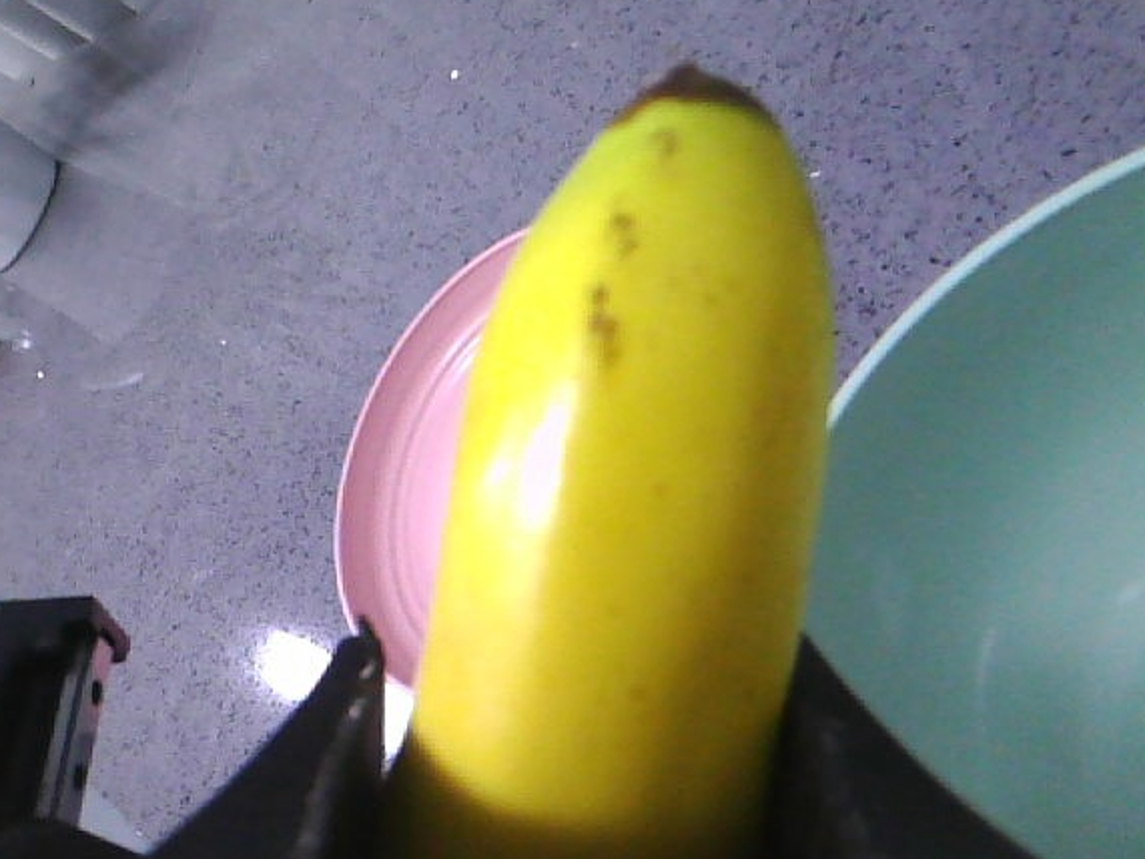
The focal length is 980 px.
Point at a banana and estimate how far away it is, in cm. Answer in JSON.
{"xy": [578, 783], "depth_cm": 7.9}
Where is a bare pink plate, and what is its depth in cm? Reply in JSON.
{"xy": [394, 484], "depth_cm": 43.0}
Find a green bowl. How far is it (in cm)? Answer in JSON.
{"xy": [987, 575], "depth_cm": 21.8}
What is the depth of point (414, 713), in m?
0.092
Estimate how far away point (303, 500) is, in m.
0.489
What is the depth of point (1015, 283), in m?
0.194
